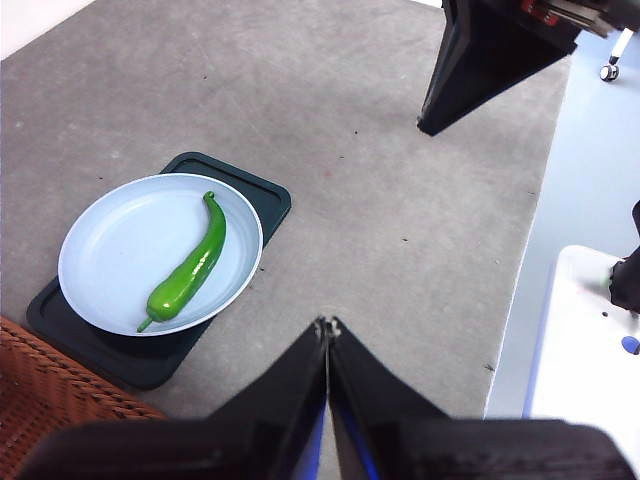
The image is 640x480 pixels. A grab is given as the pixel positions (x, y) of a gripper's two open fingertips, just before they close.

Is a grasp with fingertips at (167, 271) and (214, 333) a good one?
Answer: Yes

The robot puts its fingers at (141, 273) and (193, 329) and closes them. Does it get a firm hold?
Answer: No

